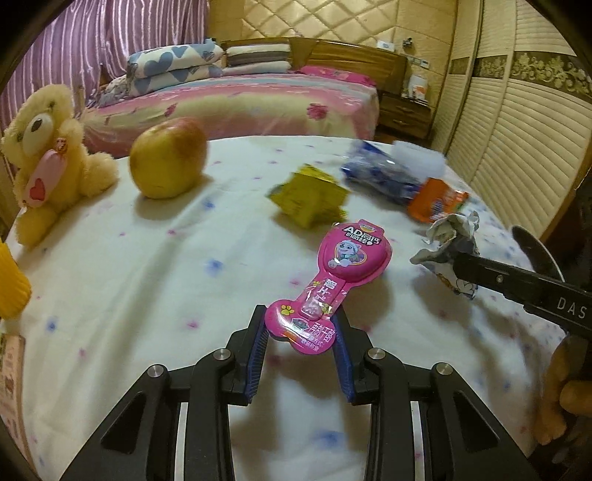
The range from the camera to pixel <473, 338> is 0.146 m.
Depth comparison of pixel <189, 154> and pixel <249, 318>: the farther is pixel <189, 154>.
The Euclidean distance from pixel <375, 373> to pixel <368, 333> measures 0.082 m.
